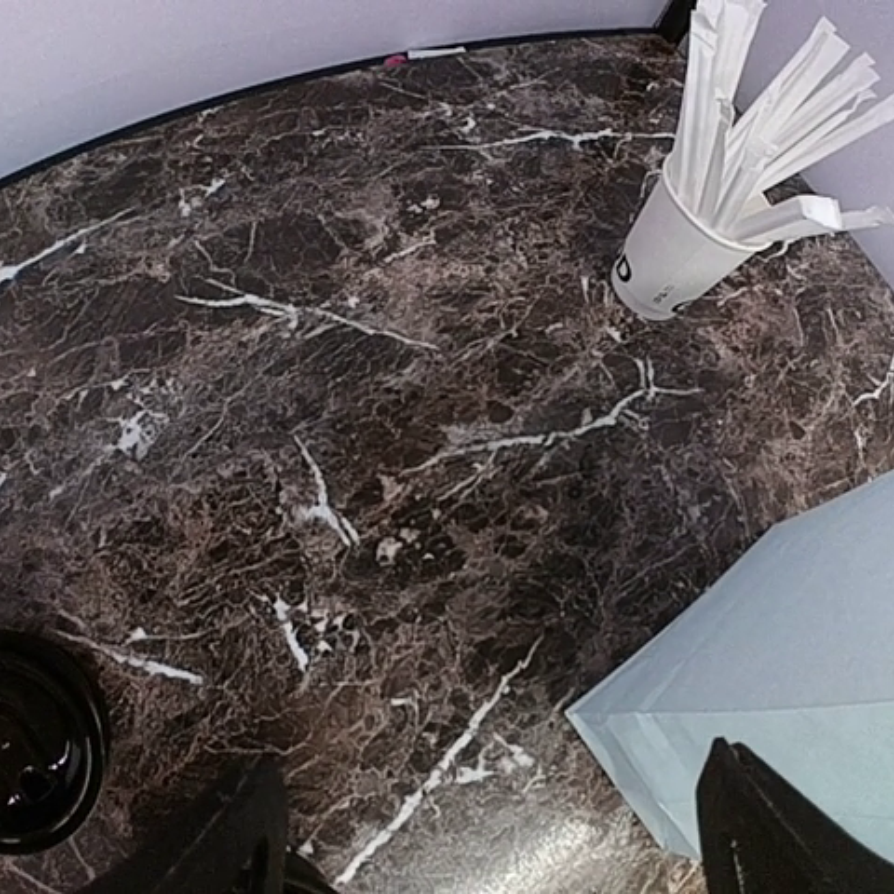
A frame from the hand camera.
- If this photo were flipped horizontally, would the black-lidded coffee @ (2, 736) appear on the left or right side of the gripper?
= right
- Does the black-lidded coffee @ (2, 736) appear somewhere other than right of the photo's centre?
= yes
